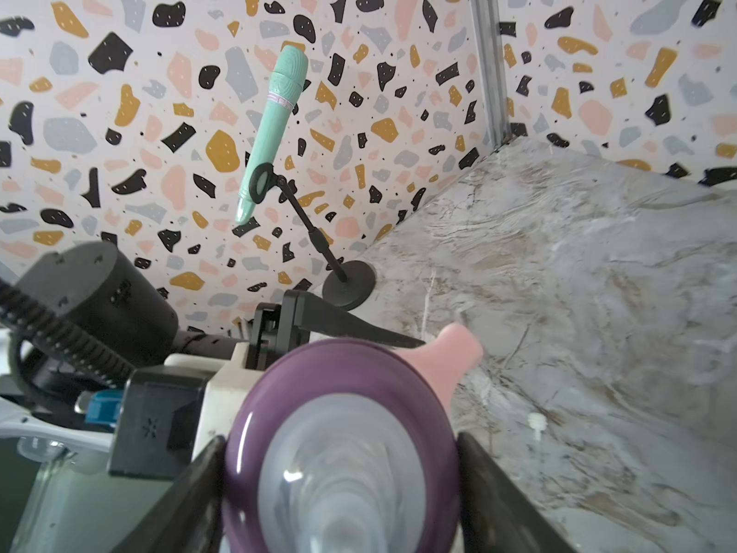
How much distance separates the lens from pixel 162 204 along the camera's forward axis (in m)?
0.524

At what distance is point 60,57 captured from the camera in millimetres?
387

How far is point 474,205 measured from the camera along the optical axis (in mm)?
641

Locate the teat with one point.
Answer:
(342, 497)

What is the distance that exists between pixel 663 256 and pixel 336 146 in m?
0.533

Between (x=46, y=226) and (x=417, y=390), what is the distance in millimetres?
667

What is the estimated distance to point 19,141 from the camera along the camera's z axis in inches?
15.82

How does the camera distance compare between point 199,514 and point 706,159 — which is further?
point 706,159

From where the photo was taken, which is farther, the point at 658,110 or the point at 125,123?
the point at 658,110

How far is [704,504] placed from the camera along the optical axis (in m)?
0.296

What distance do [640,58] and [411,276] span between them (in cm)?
43.5

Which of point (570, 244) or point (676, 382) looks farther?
point (570, 244)

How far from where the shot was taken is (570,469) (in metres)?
0.341

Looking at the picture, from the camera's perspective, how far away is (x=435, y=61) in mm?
627

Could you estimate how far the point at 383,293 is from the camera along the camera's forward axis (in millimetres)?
592

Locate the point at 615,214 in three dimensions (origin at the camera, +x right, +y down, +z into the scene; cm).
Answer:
(37.1, -8.8, 50.4)

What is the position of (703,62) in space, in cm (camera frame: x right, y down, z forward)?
(41.5, -24.9, 42.4)

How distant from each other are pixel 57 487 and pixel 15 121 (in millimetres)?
679

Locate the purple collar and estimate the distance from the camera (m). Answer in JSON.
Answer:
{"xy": [337, 373], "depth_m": 0.076}
